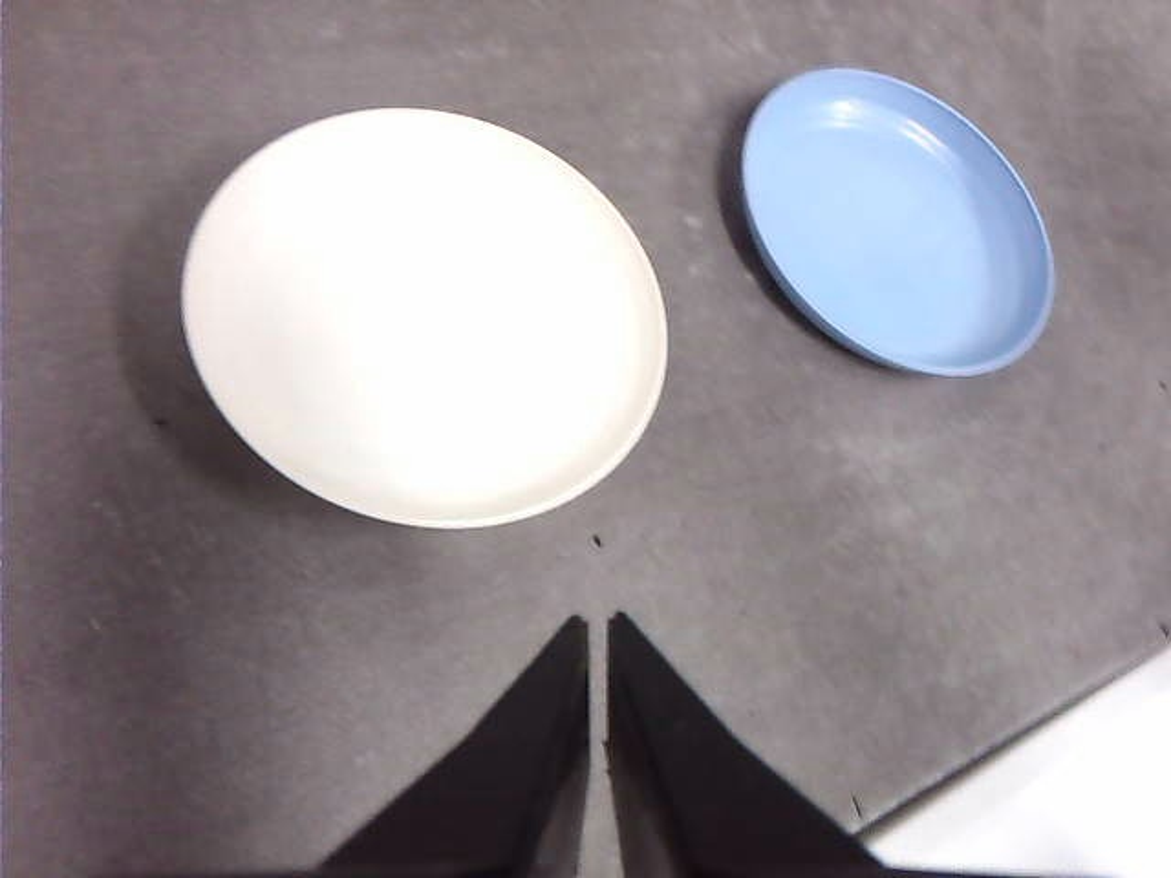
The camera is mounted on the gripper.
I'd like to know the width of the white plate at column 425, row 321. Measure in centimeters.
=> Around 20.4 centimeters
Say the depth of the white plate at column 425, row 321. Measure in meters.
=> Around 0.379 meters
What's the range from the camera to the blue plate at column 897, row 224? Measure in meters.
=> Around 0.495 meters
